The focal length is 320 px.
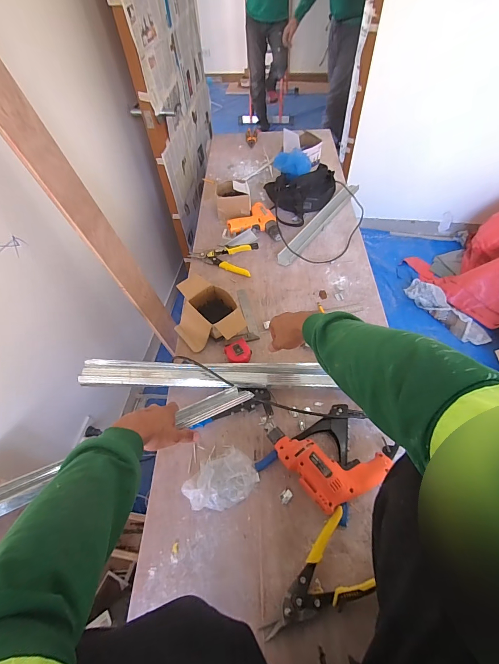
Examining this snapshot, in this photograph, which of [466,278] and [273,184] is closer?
[273,184]

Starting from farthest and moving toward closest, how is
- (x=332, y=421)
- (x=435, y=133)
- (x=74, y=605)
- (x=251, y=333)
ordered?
(x=435, y=133) > (x=251, y=333) > (x=332, y=421) > (x=74, y=605)

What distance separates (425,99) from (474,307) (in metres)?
1.190

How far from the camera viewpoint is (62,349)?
1.043m

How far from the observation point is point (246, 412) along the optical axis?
2.508ft

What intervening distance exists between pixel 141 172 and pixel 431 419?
142.5cm

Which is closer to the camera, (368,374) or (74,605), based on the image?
(74,605)

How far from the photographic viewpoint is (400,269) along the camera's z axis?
1.883 m

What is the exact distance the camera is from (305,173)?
43.53 inches

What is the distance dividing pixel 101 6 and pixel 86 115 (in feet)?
0.975

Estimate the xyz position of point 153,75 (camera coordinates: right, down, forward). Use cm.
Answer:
(-30.7, -82.2, 101.7)

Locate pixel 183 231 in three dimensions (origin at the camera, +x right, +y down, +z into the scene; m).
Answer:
(-0.301, -0.463, 1.458)

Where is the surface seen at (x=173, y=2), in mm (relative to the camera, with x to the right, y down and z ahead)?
(-272, -1176, 1131)

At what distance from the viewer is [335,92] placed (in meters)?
2.098

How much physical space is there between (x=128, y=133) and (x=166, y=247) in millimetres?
528

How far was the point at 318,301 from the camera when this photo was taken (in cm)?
95.1

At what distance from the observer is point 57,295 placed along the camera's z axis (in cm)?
97.7

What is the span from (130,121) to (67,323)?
79.0 centimetres

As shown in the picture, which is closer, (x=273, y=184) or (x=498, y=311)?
(x=273, y=184)

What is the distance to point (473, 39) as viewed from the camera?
1.521 m

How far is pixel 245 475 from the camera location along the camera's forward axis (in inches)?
25.37

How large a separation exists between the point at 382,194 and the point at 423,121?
0.430 metres

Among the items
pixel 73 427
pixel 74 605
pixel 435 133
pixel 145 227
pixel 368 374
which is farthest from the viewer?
pixel 435 133
